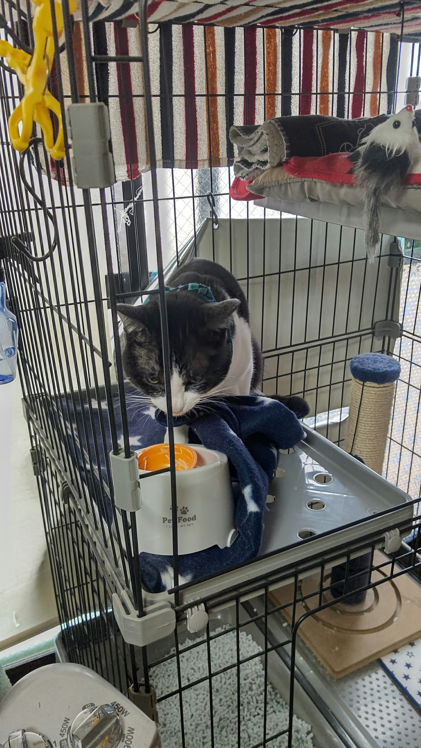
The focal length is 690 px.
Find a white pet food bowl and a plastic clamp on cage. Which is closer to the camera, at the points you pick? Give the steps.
White pet food bowl: at (191, 507), depth ≈ 87.0 cm
Plastic clamp on cage: at (126, 481), depth ≈ 70.4 cm
Compare the depths: 70.4 < 87.0
Answer: plastic clamp on cage
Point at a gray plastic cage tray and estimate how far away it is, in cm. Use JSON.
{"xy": [324, 494], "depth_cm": 107.5}
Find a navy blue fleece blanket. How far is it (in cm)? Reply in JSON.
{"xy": [245, 458], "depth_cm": 93.9}
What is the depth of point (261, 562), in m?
0.896
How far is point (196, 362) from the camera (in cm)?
118.1
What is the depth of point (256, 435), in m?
1.086
